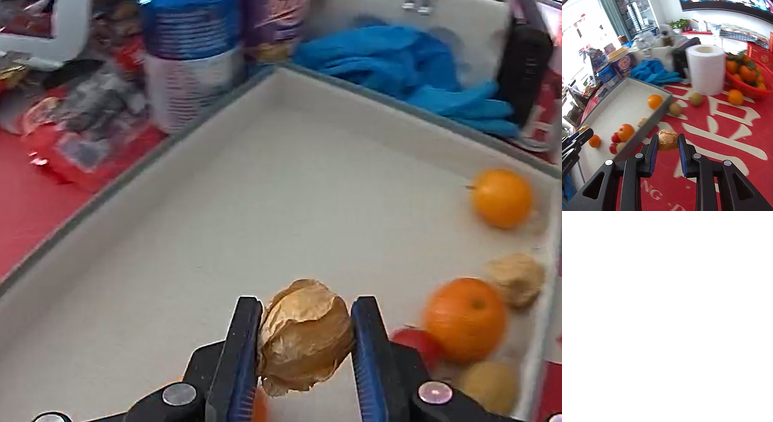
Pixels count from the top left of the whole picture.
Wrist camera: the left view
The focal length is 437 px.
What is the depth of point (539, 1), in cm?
128.3
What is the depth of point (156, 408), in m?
0.070
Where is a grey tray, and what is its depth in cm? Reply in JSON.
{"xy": [172, 256], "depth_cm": 21.1}
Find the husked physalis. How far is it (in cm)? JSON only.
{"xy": [306, 342], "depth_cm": 10.5}
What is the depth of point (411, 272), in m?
0.215
